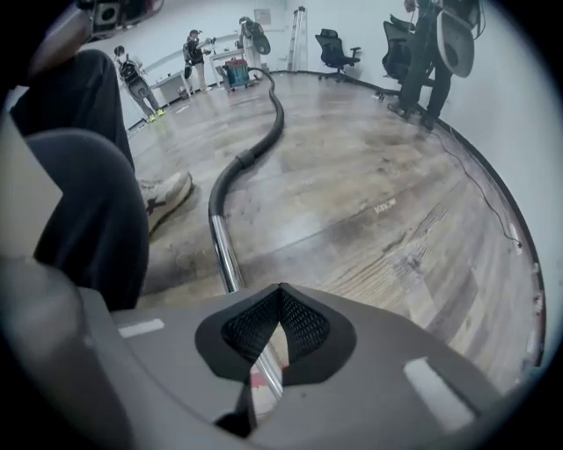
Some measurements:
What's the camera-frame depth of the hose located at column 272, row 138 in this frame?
About 462 mm.

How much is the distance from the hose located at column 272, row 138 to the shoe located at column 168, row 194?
About 404 mm.

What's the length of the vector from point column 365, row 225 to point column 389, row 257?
About 90 mm.

